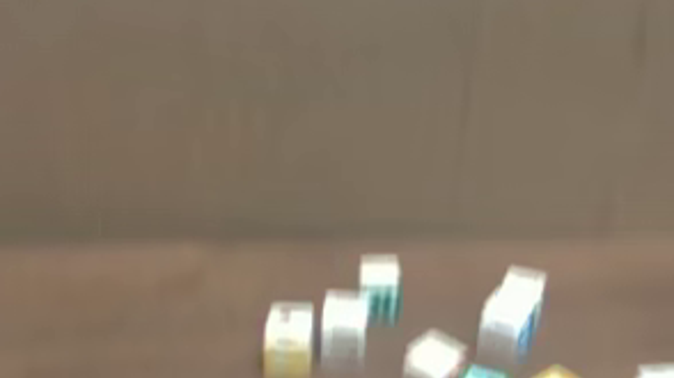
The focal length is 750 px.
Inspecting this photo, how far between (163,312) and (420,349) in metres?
0.207

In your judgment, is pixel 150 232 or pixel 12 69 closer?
pixel 12 69

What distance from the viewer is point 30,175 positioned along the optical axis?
673 mm

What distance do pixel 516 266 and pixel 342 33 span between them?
0.248m

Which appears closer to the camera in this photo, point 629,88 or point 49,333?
point 49,333

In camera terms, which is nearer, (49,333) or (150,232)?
(49,333)

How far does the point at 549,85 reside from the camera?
0.641m

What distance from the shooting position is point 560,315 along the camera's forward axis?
56.8 cm

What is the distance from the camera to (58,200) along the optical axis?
682mm

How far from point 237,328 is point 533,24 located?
0.344m

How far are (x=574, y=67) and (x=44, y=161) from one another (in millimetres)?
464

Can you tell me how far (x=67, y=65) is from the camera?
634mm

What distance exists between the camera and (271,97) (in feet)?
2.107

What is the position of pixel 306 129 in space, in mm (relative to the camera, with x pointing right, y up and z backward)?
(-25, 51, -653)

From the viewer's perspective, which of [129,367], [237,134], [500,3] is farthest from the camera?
[237,134]

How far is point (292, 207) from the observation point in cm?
68.3

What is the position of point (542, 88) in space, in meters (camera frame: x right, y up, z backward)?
(0.179, 0.088, -0.640)

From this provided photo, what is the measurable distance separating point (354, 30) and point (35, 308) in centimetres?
32.9

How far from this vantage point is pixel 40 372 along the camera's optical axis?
1.660 feet

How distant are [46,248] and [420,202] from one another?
32.9 centimetres

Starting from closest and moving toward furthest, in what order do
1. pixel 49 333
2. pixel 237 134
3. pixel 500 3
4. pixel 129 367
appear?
1. pixel 129 367
2. pixel 49 333
3. pixel 500 3
4. pixel 237 134

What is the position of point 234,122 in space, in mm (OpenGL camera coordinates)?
(-85, 56, -651)

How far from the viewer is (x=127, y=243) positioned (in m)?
0.683
